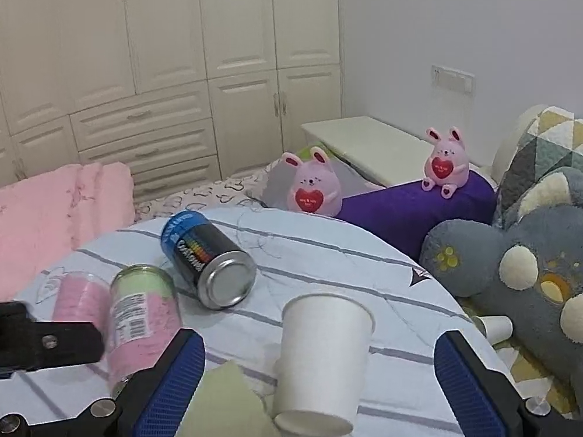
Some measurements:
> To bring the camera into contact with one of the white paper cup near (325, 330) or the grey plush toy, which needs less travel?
the white paper cup
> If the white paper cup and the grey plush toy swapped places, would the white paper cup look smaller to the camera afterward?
yes
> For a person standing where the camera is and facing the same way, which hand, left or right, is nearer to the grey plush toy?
right
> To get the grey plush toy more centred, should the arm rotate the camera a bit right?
yes
